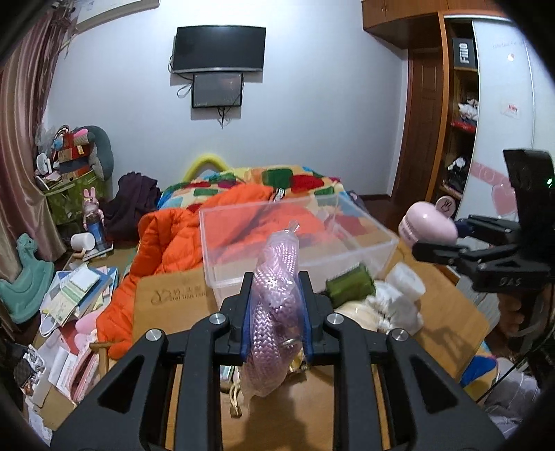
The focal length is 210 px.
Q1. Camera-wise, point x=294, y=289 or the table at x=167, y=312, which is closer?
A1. Point x=294, y=289.

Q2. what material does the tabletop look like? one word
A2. Wood

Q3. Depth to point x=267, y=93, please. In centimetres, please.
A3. 156.3 centimetres.

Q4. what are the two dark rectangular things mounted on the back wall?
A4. They look like two screens, one mounted above the other.

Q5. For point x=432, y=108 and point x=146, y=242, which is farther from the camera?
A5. Point x=432, y=108.

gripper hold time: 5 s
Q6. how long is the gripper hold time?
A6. The gripper hold time is 5 s.

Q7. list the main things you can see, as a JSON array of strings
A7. ["clear bin", "wooden table", "orange cloth", "monitors", "robot arm", "curtain", "colourful patterned fabric", "pink and white wrapped item"]

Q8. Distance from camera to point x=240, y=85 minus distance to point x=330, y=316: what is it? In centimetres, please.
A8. 132.6 centimetres.

